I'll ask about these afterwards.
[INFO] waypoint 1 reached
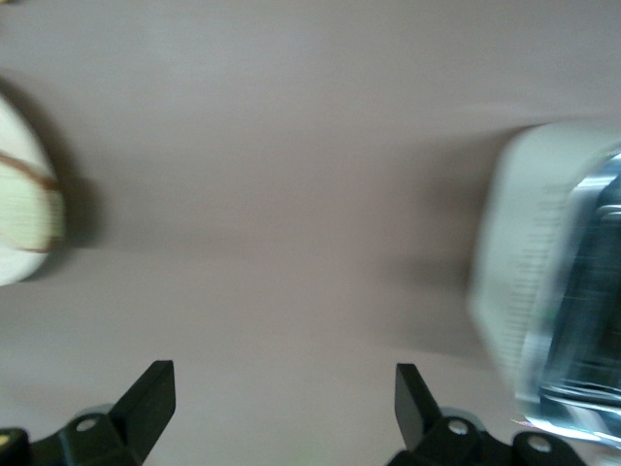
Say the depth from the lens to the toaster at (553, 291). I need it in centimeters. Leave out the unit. 27.1
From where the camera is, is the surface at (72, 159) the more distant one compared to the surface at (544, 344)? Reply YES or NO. YES
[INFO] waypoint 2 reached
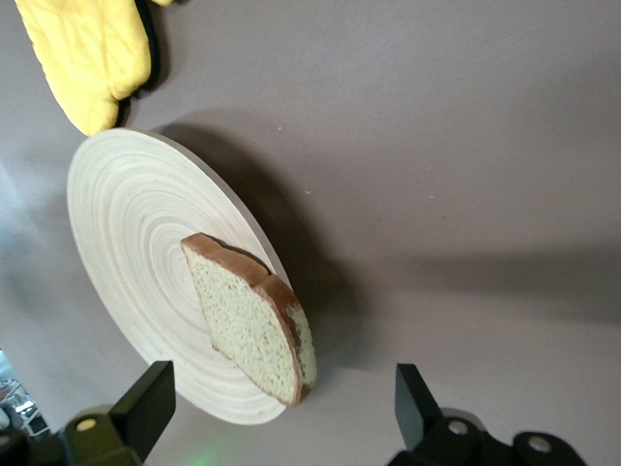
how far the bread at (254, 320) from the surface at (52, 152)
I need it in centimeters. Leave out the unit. 37.7
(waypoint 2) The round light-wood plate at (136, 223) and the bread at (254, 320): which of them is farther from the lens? round light-wood plate
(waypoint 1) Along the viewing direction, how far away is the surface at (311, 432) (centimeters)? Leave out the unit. 57.2
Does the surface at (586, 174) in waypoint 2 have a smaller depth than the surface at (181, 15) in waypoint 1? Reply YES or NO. YES
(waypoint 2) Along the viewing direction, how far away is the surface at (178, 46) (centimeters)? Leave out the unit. 27.6
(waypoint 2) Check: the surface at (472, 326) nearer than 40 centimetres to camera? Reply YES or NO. YES
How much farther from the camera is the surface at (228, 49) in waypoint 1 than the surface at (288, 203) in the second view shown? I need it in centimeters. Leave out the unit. 13.8
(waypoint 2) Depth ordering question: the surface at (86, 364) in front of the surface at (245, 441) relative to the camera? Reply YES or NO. NO
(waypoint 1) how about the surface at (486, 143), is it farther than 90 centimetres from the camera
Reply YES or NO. NO
